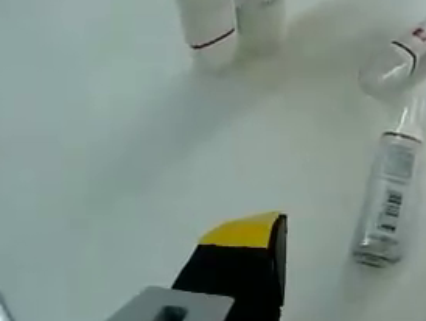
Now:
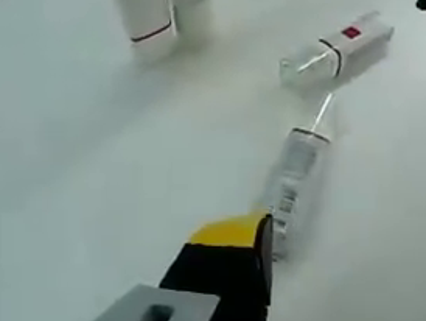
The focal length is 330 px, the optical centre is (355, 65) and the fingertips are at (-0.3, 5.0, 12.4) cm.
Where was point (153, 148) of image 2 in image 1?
[229, 162]
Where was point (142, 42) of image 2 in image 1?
[204, 49]
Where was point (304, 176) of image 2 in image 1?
[406, 179]
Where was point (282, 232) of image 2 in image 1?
[391, 237]
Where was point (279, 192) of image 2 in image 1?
[382, 196]
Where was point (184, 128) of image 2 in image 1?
[262, 138]
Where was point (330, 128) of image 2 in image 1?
[419, 129]
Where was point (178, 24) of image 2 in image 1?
[241, 29]
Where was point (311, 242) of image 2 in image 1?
[413, 245]
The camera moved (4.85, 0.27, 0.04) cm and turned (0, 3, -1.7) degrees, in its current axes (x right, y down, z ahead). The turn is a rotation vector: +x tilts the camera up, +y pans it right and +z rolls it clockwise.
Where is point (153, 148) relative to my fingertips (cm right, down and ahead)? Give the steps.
In image 1: (229, 162)
Lens distortion: too large to triangulate
Depth by eye ~ 19.9 cm
Right of the camera ~ -14.5 cm
Down from the camera ~ 6.0 cm
Offset = (right, down, depth) - fingertips = (-14.5, 6.0, 19.9) - (-0.3, 5.0, 12.4) = (-14.2, 1.0, 7.5) cm
If I closed now, would that point be between the fingertips? no
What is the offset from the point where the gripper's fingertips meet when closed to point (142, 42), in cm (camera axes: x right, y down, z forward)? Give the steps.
In image 1: (204, 49)
Lens distortion: too large to triangulate
Depth by eye ~ 24.0 cm
Right of the camera ~ -18.3 cm
Down from the camera ~ -1.9 cm
Offset = (right, down, depth) - fingertips = (-18.3, -1.9, 24.0) - (-0.3, 5.0, 12.4) = (-18.0, -6.9, 11.6) cm
If I closed now, would that point be between the fingertips? no
